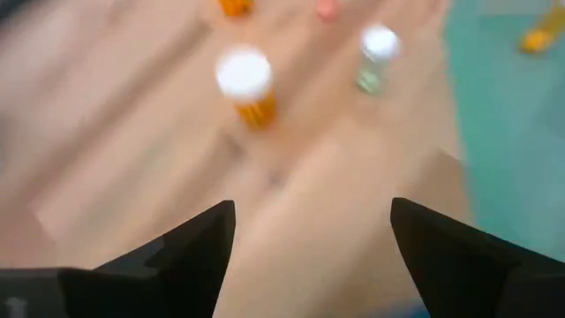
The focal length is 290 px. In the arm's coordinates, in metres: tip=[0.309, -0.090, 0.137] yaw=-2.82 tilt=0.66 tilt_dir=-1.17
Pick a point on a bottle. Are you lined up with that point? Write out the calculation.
Bottle: pixel (380, 39)
Where the gripper would land, going straight down: (307, 234)
Gap right in the picture ≈ 0.061 m
Gap up in the picture ≈ 0.149 m
Picture right, in the arm's axes = (cos(yaw), sin(yaw)) = (cos(-2.82), sin(-2.82)) = (-0.949, -0.316)
Picture up, in the arm's axes = (-sin(yaw), cos(yaw)) = (0.316, -0.949)
Move = gap right * picture right + gap up * picture up = 0.061 * (-0.949, -0.316) + 0.149 * (0.316, -0.949) = (-0.011, -0.161) m
Goal = tip + move = (0.309, -0.090) + (-0.011, -0.161) = (0.298, -0.251) m
Length of the move = sqrt((-0.011)^2 + (-0.161)^2) = 0.161 m
Lined up (within 0.02 m)? 0.161 >= 0.02, so no
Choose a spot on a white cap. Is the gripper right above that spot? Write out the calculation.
White cap: pixel (244, 71)
Where the gripper would land, going straight down: (307, 234)
Gap right in the picture ≈ -0.048 m
Gap up in the picture ≈ 0.121 m
Picture right, in the arm's axes = (cos(yaw), sin(yaw)) = (cos(-2.82), sin(-2.82)) = (-0.949, -0.316)
Picture up, in the arm's axes = (-sin(yaw), cos(yaw)) = (0.316, -0.949)
Move = gap right * picture right + gap up * picture up = -0.048 * (-0.949, -0.316) + 0.121 * (0.316, -0.949) = (0.084, -0.100) m
Goal = tip + move = (0.309, -0.090) + (0.084, -0.100) = (0.393, -0.190) m
Length of the move = sqrt(0.084^2 + (-0.100)^2) = 0.131 m
Lined up (within 0.02 m)? 0.131 >= 0.02, so no
